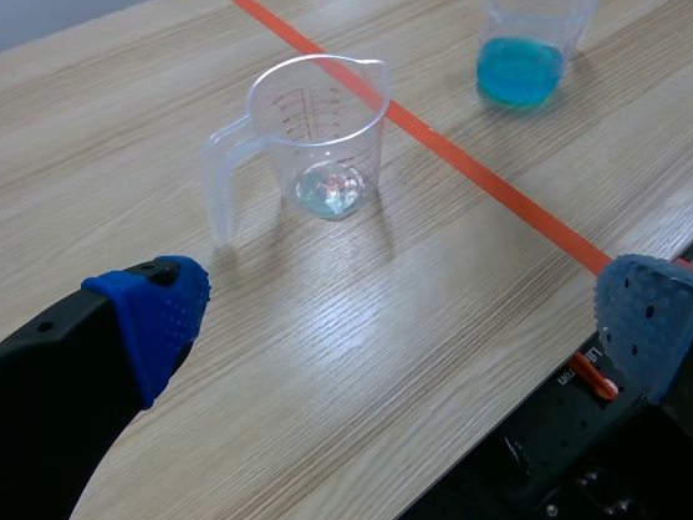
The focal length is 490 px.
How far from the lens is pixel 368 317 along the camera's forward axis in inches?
12.61

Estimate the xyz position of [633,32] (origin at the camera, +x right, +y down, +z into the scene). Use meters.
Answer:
(0.305, -0.241, 0.502)

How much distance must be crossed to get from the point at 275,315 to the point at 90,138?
0.260 m

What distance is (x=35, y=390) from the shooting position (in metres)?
0.069

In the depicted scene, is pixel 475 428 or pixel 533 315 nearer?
pixel 475 428

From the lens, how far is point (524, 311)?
316 mm

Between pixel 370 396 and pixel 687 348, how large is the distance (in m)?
0.222

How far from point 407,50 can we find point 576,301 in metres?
0.318

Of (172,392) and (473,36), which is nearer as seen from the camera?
(172,392)

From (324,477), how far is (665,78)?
0.469 meters

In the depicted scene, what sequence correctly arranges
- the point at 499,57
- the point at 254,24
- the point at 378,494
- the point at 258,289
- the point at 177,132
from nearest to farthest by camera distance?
the point at 378,494 < the point at 258,289 < the point at 499,57 < the point at 177,132 < the point at 254,24

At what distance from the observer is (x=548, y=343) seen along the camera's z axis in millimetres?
302

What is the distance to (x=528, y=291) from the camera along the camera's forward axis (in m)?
0.324

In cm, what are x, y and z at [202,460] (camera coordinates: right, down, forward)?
(-8.0, 11.2, 27.4)

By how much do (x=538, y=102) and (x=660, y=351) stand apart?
402 mm

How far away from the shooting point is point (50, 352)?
0.235ft

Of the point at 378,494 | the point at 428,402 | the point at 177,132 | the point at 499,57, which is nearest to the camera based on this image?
the point at 378,494

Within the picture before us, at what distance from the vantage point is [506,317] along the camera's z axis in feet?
1.030

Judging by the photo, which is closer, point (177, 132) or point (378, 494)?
point (378, 494)

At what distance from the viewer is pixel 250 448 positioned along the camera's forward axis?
276 millimetres

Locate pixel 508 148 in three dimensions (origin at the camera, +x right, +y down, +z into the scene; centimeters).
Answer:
(13.6, -9.4, 40.6)

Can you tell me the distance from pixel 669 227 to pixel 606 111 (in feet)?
0.443

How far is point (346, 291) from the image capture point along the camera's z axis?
1.092ft
